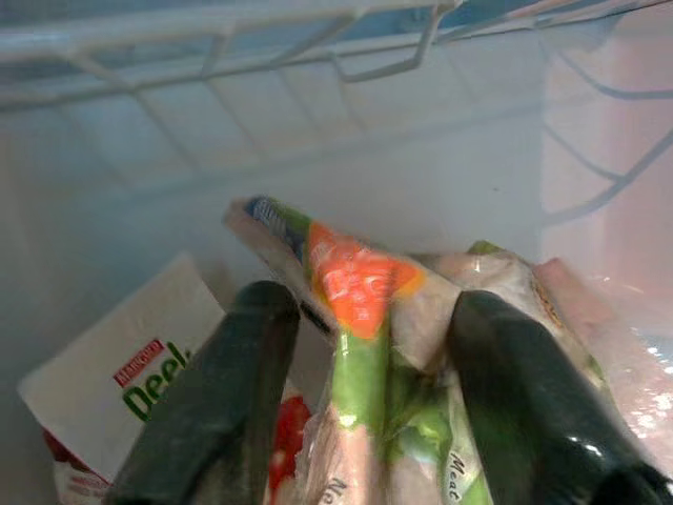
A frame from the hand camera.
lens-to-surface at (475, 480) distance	3.5 inches.
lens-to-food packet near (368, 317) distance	3.2 inches.
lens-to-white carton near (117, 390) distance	5.3 inches.
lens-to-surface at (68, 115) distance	6.1 inches.
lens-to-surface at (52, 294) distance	5.9 inches.
